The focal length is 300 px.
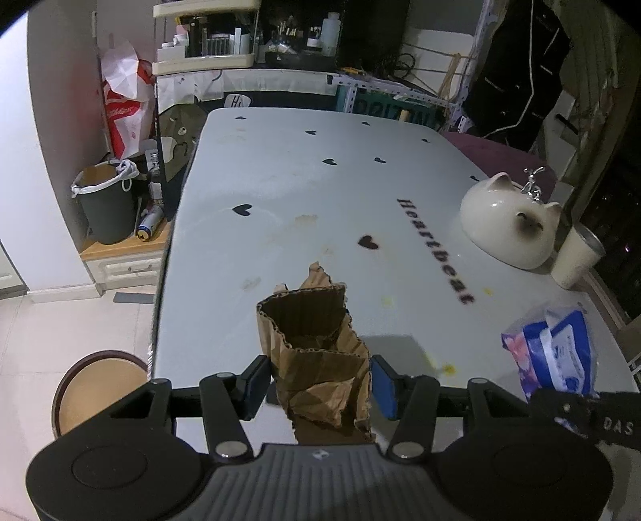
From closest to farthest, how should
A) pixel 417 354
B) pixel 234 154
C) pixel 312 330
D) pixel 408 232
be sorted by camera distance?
pixel 312 330 → pixel 417 354 → pixel 408 232 → pixel 234 154

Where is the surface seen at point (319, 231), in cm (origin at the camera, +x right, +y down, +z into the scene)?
(0.0, -7.8, 37.2)

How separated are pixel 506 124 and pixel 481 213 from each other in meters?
0.841

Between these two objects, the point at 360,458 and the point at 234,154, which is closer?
the point at 360,458

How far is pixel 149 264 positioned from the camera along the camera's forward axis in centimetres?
106.1

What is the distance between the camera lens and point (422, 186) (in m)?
0.514

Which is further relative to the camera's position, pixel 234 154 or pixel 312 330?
pixel 234 154

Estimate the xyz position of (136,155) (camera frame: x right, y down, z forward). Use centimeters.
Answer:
(-70.6, -52.8, 90.3)

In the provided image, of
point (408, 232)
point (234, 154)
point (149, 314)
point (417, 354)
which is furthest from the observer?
point (149, 314)

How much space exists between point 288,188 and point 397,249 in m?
0.186

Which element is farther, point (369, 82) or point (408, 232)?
point (369, 82)

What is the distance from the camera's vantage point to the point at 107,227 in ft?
2.953

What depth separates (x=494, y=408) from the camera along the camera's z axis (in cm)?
8.0

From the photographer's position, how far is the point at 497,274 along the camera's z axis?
1.247 feet

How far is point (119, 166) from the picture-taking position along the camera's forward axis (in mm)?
869

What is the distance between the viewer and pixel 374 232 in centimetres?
38.9

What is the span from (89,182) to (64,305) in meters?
0.605

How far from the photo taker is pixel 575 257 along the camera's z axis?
1.161ft

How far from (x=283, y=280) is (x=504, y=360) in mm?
261

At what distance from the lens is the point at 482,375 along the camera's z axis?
267 mm

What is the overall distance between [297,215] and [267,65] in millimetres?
714

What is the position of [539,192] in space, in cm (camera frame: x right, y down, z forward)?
(33.2, -15.2, 34.5)

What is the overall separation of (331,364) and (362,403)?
24 millimetres
